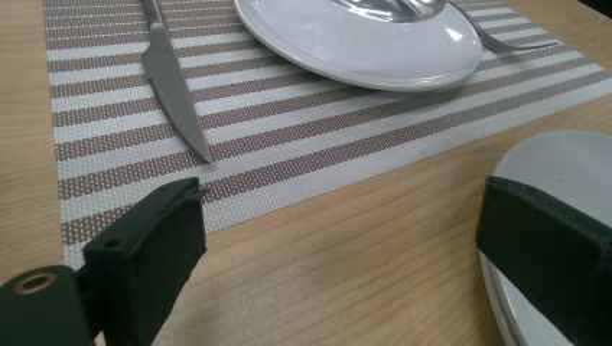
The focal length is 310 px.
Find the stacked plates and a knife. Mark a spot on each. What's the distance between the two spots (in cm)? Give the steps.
Stacked plates: pixel (570, 166), depth ≈ 18.0 cm
Knife: pixel (169, 77), depth ≈ 18.4 cm
Offset in the image plane ≈ 24.1 cm
Depth offset = 18.4 - 18.0 = 0.4 cm
Distance = √(offset in the image plane² + depth offset²) = √(24.1² + 0.4²) = 24.1 cm
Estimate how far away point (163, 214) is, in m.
0.071
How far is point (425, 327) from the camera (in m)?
0.127
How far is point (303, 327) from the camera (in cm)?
11.9
